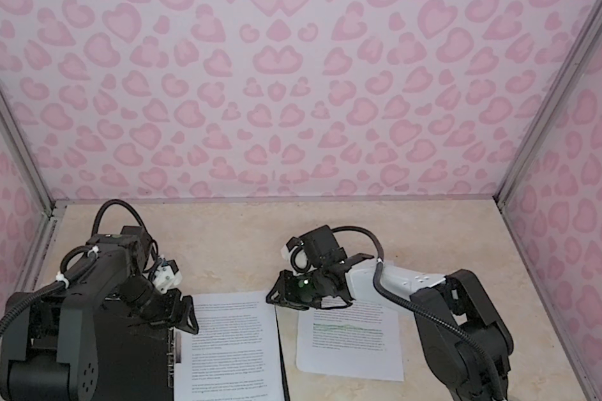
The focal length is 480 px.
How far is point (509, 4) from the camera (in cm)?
90.3
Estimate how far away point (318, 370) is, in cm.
93.7
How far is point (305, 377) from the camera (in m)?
0.94
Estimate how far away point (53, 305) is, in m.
0.56
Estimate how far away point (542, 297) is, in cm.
109.8
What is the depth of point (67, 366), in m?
0.53
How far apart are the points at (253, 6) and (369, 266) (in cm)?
53.7
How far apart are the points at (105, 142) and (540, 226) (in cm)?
105.0
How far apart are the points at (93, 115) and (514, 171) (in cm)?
102.1
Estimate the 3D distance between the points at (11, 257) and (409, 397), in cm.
91.8
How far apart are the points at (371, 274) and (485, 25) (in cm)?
57.8
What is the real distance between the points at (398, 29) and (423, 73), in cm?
12.0
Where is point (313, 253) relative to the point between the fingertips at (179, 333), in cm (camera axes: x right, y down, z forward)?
25.4, -15.7, -5.2
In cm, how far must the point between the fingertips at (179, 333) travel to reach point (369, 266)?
39.6
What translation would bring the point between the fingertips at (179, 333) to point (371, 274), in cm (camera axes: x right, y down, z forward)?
32.5, -12.9, -20.0
